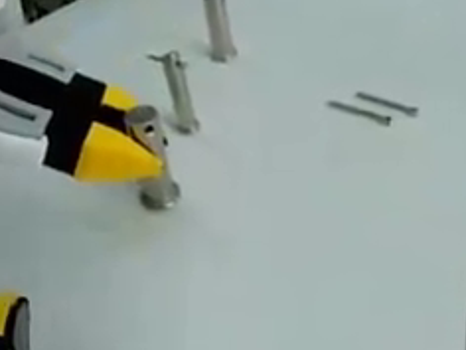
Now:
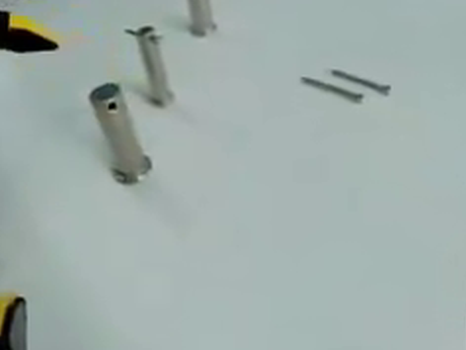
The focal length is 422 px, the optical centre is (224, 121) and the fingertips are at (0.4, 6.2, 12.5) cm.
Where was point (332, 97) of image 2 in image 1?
[358, 119]
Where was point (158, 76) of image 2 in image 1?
[184, 102]
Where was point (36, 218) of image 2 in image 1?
[62, 247]
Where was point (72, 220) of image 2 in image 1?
[100, 249]
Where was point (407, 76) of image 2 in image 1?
[427, 95]
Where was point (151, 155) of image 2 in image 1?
[179, 182]
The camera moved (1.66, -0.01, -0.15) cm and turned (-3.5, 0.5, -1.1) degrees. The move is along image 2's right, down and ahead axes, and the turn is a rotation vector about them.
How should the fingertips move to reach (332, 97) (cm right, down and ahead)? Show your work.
Same point in image 1: (358, 119)
Lens distortion: too large to triangulate
Estimated depth ≈ 30.5 cm
Right of the camera = (x − centre x) × depth / focal length = (332 − 224) × 30.5 / 422 = 7.8 cm
Down from the camera = (y − centre y) × depth / focal length = (97 − 121) × 30.5 / 422 = -1.7 cm
From the fingertips = (right, down, depth) − fingertips = (7.8, -1.7, 30.5) − (0.4, 6.2, 12.5) = (7.4, -7.9, 18.0) cm
If I closed now, would that point be between the fingertips? no
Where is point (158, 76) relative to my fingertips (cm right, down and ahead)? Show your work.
Same point in image 1: (184, 102)
Lens distortion: small
With the camera's turn undone = (184, 102) rotated by (3.5, -0.5, 1.1) degrees = (181, 75)
Parallax in x = 181 − 158 = 23 px
Pixels from centre = 181 − 224 = -43 px
Depth = (focal length × move right − pixels from centre × move ahead) / parallax = (422 × 1.66 − (-43) × (-0.15)) / 23 = (700.52 − 6.45) / 23 = 694.07 / 23 = 30.2 cm
Right of the camera = (x − centre x) × depth / focal length = (158 − 224) × 30.2 / 422 = -4.7 cm
Down from the camera = (y − centre y) × depth / focal length = (76 − 121) × 30.2 / 422 = -3.2 cm
From the fingertips = (right, down, depth) − fingertips = (-4.7, -3.2, 30.2) − (0.4, 6.2, 12.5) = (-5.1, -9.4, 17.7) cm
If I closed now, would that point be between the fingertips? no
